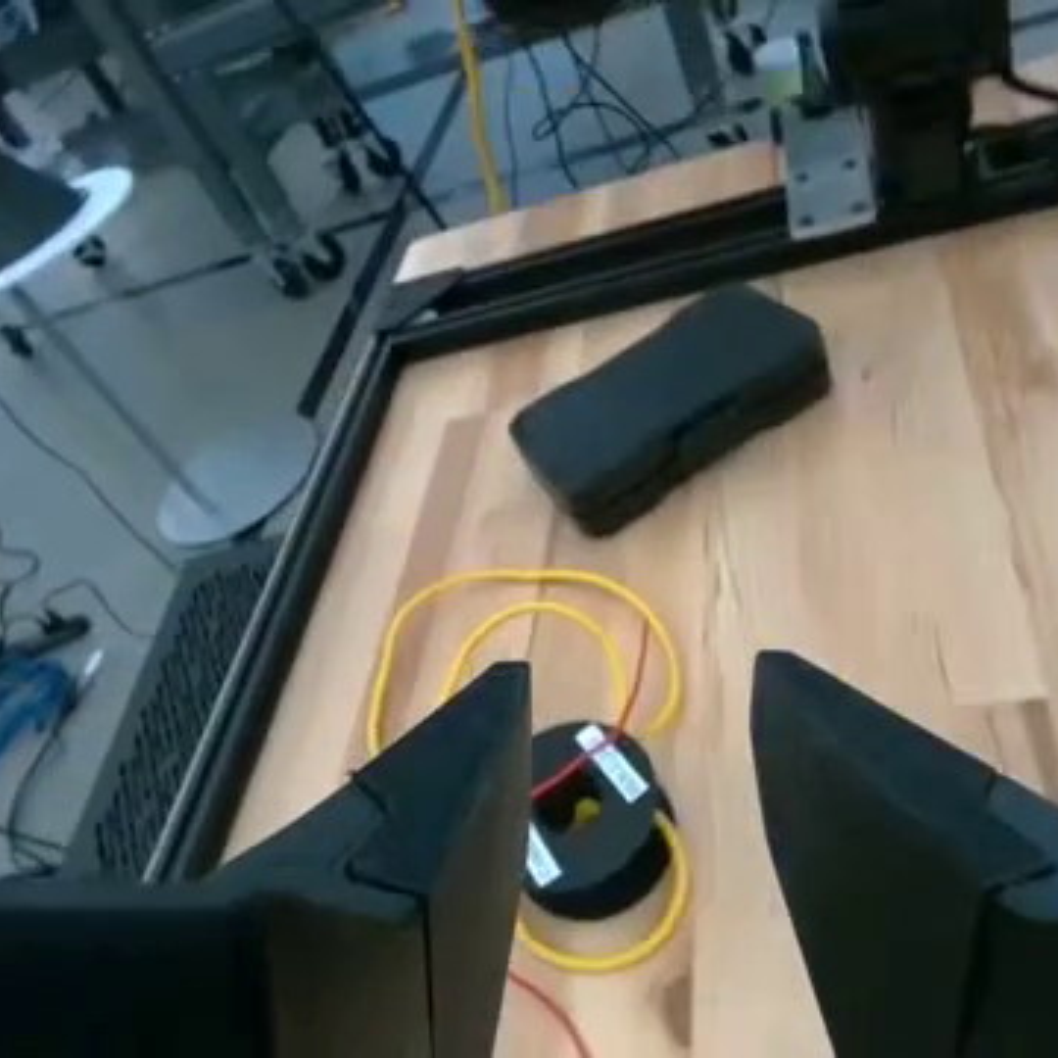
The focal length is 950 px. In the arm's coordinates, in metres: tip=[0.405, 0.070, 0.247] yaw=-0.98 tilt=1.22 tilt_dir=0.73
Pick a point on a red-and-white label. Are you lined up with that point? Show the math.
Red-and-white label: at (618, 771)
Spot straight below the gripper: below the image
Error right in the image ≈ -0.068 m
Error up in the image ≈ 0.139 m
Image right, in the arm's axes = (cos(yaw), sin(yaw)) = (cos(-0.98), sin(-0.98)) = (0.557, -0.830)
Image up, in the arm's axes = (-sin(yaw), cos(yaw)) = (0.830, 0.557)
Move = error right · image right + error up · image up = -0.068 · (0.557, -0.830) + 0.139 · (0.830, 0.557) = (0.077, 0.134) m
Target = tip + move = (0.405, 0.070) + (0.077, 0.134) = (0.482, 0.204) m
Distance to move = √(0.077² + 0.134²) = 0.155 m
Lined up (within 0.02 m)? 0.155 ≥ 0.02, so no
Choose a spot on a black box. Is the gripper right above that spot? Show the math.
Black box: at (677, 398)
Spot straight below the gripper: below the image
Error right in the image ≈ -0.022 m
Error up in the image ≈ 0.343 m
Image right, in the arm's axes = (cos(yaw), sin(yaw)) = (cos(-0.98), sin(-0.98)) = (0.557, -0.830)
Image up, in the arm's axes = (-sin(yaw), cos(yaw)) = (0.830, 0.557)
Move = error right · image right + error up · image up = -0.022 · (0.557, -0.830) + 0.343 · (0.830, 0.557) = (0.272, 0.209) m
Target = tip + move = (0.405, 0.070) + (0.272, 0.209) = (0.677, 0.279) m
Distance to move = √(0.272² + 0.209²) = 0.343 m
Lined up (within 0.02 m)? 0.343 ≥ 0.02, so no
